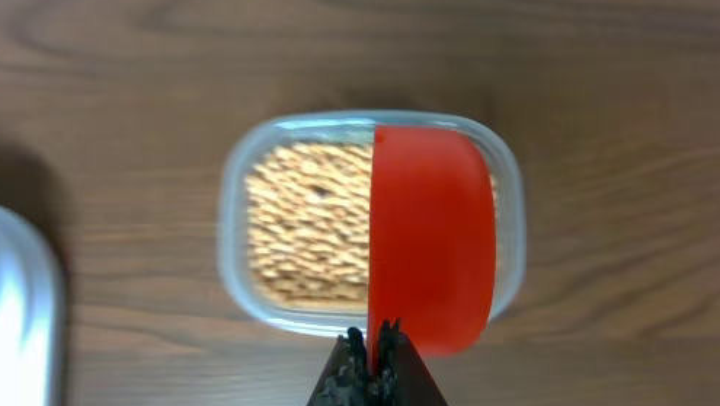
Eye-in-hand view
1. distance from point (106, 159) to point (2, 365) (inches)? Number only.
6
2. does the camera sit more than 8 inches from point (2, 365)
Answer yes or no.
Yes.
3. From this vantage point, how far off is point (70, 216) (inches)? Number only.
13
4. Determine whether point (89, 172) or point (233, 203) is closer to the camera.
point (233, 203)
5. Could you estimate how far point (9, 296) is from the camera (inches)? Number only.
11
